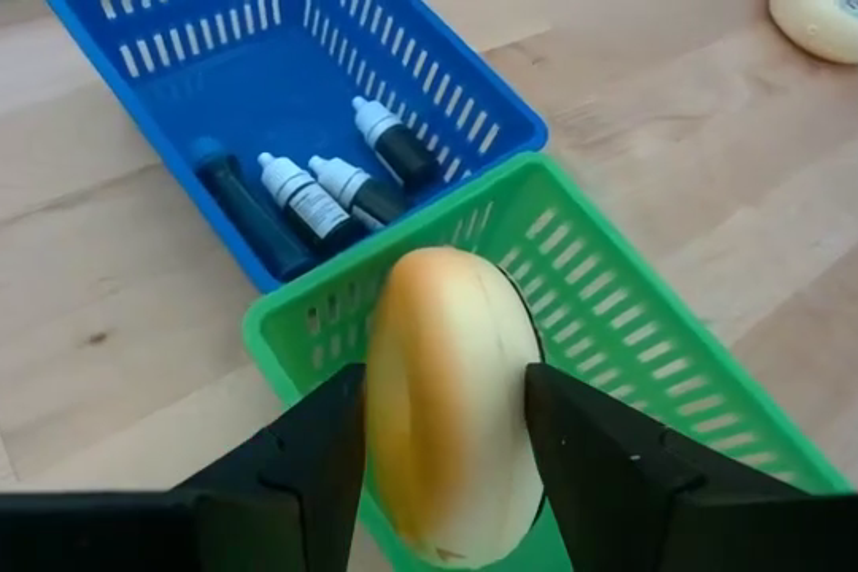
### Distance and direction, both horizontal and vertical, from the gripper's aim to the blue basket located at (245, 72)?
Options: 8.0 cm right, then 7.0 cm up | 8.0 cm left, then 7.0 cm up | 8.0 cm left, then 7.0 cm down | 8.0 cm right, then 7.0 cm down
8.0 cm left, then 7.0 cm up

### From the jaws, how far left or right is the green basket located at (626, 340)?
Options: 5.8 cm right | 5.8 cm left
5.8 cm right

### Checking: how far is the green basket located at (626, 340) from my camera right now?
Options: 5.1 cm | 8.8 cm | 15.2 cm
15.2 cm

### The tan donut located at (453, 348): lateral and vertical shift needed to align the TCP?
0.2 cm right, then 0.8 cm up

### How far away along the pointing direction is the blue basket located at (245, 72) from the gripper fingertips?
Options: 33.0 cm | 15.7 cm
15.7 cm

